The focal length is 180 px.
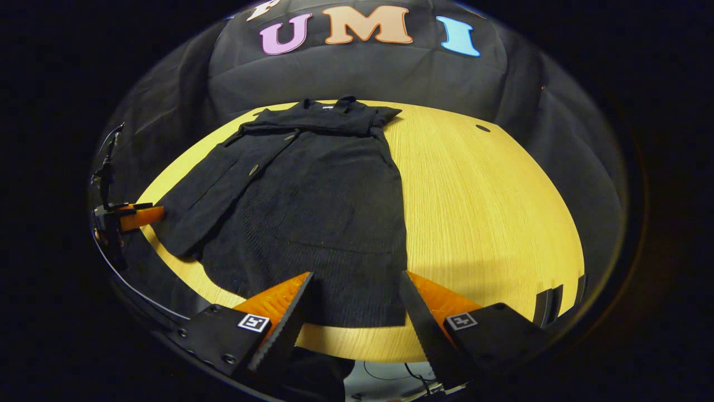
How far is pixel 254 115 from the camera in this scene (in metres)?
0.552

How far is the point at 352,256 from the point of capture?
16.5 cm

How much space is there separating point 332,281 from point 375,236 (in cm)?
6.4

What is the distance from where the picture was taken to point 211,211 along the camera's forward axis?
19.5cm

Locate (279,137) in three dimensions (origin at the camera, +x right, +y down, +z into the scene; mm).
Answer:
(-157, -195, 334)

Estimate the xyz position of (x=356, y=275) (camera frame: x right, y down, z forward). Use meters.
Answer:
(0.003, 0.056, 0.152)

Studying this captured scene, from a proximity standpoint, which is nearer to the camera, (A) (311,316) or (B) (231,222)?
(A) (311,316)

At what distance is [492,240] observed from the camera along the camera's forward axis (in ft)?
0.548

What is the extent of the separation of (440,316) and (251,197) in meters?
0.244

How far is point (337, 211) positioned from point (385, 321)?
0.135m

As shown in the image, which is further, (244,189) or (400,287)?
(244,189)

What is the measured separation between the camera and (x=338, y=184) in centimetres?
23.0

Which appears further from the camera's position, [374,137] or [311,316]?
[374,137]

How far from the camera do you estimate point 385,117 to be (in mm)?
369

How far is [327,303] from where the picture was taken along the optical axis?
0.135m

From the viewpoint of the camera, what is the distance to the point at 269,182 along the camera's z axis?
233 mm

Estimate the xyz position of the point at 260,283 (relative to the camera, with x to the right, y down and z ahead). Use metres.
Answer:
(-0.084, 0.067, 0.142)

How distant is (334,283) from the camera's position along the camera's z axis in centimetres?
14.7

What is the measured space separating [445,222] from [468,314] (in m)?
0.136

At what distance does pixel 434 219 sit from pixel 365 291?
0.116m

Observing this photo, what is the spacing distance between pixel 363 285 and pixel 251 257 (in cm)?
11.3

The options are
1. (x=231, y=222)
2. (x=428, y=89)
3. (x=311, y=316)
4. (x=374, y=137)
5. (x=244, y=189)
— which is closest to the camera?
(x=311, y=316)

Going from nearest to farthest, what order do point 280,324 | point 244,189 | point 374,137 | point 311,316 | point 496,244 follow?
point 280,324, point 311,316, point 496,244, point 244,189, point 374,137
